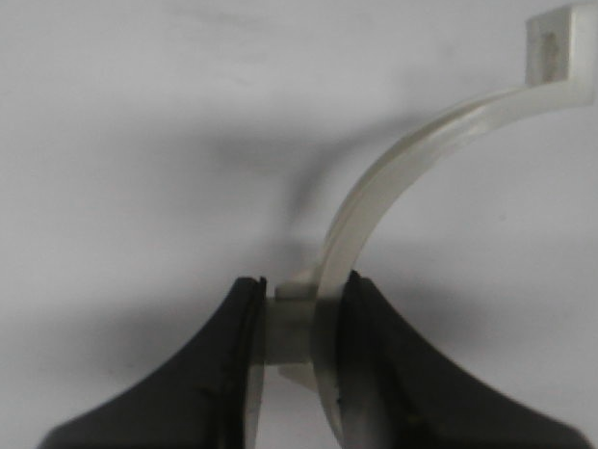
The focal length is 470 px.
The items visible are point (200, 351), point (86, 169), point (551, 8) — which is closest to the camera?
point (200, 351)

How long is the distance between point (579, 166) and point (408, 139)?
117 mm

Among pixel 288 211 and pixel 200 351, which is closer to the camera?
pixel 200 351

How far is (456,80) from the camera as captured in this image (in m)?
0.183

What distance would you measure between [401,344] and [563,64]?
77mm

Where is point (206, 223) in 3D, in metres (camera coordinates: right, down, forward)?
(-0.034, -0.001, 0.173)

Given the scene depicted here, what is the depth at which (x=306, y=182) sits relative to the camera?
17.7cm

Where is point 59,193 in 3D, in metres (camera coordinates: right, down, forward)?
(-0.083, -0.011, 0.164)

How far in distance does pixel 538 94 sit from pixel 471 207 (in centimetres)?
8.2

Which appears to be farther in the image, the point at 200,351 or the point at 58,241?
the point at 58,241

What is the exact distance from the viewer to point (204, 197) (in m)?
0.172

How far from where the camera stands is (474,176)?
0.187 meters

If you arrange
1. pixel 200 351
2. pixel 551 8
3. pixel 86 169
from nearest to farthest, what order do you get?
pixel 200 351
pixel 86 169
pixel 551 8

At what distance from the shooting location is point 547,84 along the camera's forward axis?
0.109 m

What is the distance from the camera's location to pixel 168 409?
6.6 centimetres

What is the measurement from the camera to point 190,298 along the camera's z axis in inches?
6.88

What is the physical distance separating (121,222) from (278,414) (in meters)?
0.093

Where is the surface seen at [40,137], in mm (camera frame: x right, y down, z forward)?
(-88, -30, 162)

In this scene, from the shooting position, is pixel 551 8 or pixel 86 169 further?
pixel 551 8

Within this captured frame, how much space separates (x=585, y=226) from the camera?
7.76 inches

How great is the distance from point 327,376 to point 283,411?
0.224 ft

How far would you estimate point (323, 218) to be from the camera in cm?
17.9
